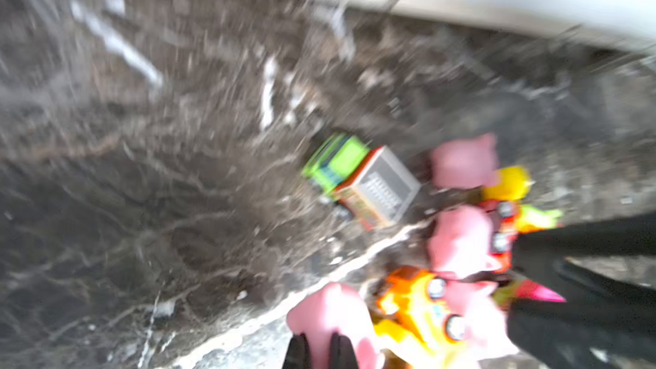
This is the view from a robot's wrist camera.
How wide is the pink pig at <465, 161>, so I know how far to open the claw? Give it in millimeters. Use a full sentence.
The estimated width of the pink pig at <465, 161> is 31 millimeters.

